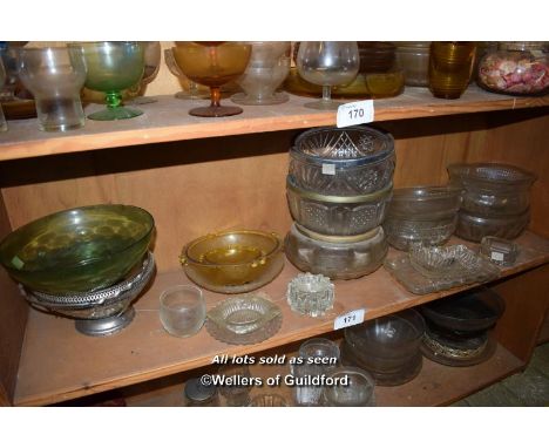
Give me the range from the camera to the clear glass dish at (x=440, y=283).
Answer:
Looking through the camera, the clear glass dish at (x=440, y=283) is about 116.0 cm away.
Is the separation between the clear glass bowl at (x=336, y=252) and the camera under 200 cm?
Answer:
yes
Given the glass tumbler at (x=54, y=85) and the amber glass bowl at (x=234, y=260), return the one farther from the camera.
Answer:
As for the glass tumbler at (x=54, y=85) and the amber glass bowl at (x=234, y=260), the farther away is the amber glass bowl.
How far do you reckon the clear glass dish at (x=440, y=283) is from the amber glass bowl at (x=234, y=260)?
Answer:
As the crow flies, the clear glass dish at (x=440, y=283) to the amber glass bowl at (x=234, y=260) is 41.7 cm.
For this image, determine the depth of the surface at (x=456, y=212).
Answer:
The distance from the camera to the surface at (x=456, y=212) comes out to 131.7 cm.
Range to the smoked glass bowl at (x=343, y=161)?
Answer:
Seen from the camera, the smoked glass bowl at (x=343, y=161) lies at a depth of 106.7 cm.
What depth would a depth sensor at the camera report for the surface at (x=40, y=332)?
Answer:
The camera sees the surface at (x=40, y=332) at a depth of 105.6 cm.
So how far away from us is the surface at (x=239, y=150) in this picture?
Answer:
The surface at (x=239, y=150) sits 117.6 cm from the camera.
